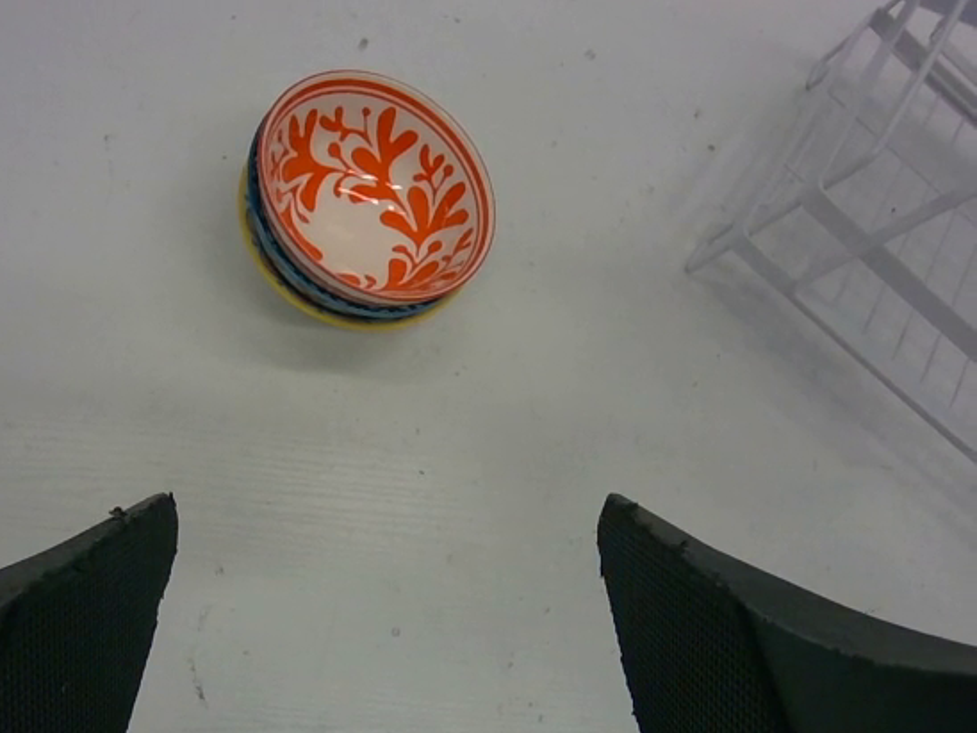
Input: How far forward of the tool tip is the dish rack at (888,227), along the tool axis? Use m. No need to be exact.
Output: 0.23 m.
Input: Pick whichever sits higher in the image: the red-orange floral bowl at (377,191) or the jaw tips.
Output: The red-orange floral bowl at (377,191).
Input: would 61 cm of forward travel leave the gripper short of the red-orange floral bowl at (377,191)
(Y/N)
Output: N.
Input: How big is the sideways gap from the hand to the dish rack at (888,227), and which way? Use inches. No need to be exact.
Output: Right by 10 in.
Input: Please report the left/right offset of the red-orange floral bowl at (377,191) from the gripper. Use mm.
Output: Left by 11 mm.
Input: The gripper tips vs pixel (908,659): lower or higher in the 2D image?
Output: Higher.
